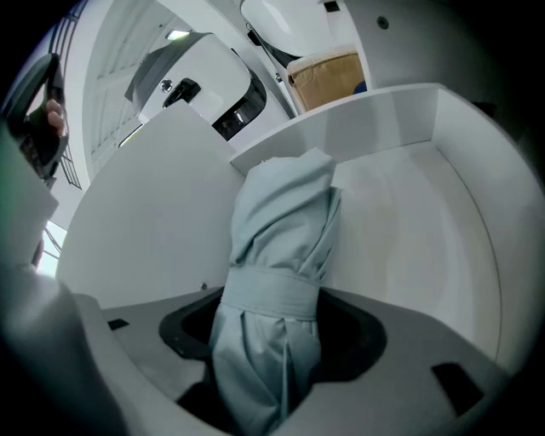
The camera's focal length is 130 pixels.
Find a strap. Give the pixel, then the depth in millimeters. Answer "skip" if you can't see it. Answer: (267, 293), 60 mm
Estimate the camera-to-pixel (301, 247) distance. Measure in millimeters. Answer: 68 mm
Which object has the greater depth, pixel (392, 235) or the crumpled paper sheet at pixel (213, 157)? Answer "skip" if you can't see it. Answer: skip
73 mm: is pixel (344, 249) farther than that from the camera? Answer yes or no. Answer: yes
